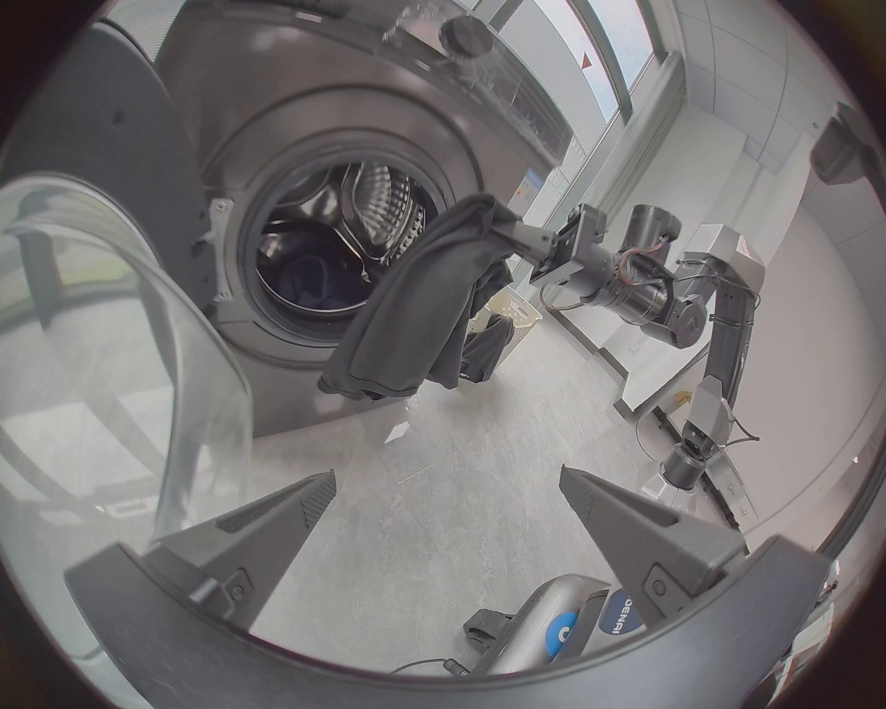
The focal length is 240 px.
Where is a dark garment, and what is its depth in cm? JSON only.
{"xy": [484, 345], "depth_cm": 75.0}
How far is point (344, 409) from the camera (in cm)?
57.6
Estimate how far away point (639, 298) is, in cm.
21.8
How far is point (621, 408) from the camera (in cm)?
151.5
